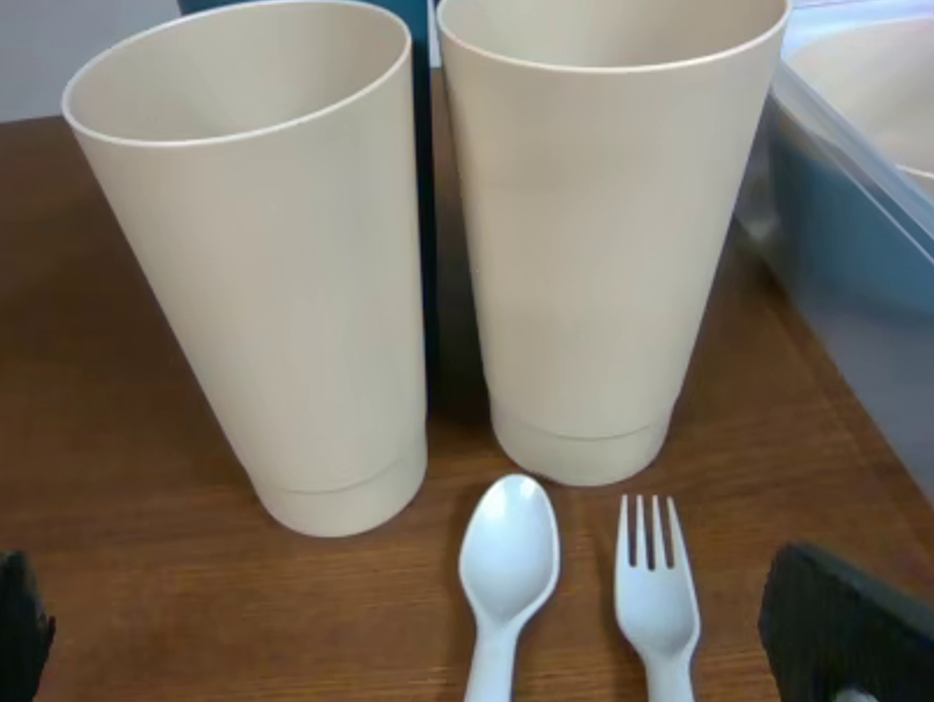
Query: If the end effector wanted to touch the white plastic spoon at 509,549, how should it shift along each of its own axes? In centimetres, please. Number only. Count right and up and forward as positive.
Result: [3.4, -11.1, 12.6]
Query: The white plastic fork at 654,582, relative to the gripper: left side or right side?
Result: right
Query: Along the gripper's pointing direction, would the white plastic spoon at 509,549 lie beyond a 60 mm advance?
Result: Yes.
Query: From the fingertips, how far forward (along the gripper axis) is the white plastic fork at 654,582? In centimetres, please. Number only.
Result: 11.3
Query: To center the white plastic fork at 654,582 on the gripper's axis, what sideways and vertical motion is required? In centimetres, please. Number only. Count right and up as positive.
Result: [8.0, -11.3]
